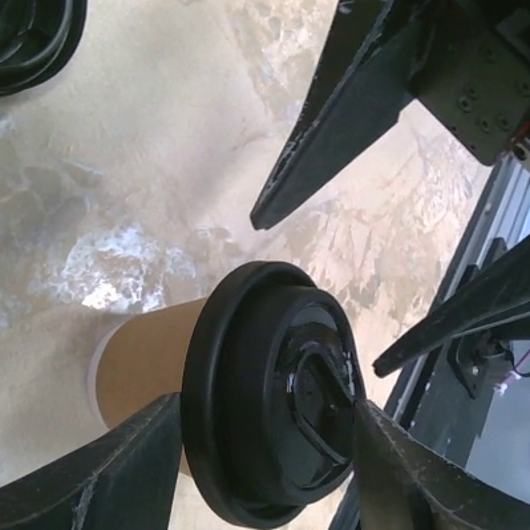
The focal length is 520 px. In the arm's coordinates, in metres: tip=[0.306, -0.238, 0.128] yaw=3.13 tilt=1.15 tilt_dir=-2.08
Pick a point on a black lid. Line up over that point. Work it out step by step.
Black lid: at (272, 391)
Spot straight below the gripper: (265, 407)
Offset right in the picture: about 0.001 m
Offset up in the picture: about 0.004 m
Picture right, in the arm's axes = (cos(yaw), sin(yaw)) = (cos(3.13), sin(3.13)) = (-1.000, 0.012)
Picture up, in the arm's axes = (-sin(yaw), cos(yaw)) = (-0.012, -1.000)
Move = offset right * picture right + offset up * picture up = 0.001 * (-1.000, 0.012) + 0.004 * (-0.012, -1.000) = (-0.001, -0.004) m
New position = tip + move = (0.306, -0.238) + (-0.001, -0.004) = (0.305, -0.242) m
Distance to move = sqrt((-0.001)^2 + (-0.004)^2) = 0.004 m
Already lined up (within 0.02 m)? 0.004 < 0.02, so yes
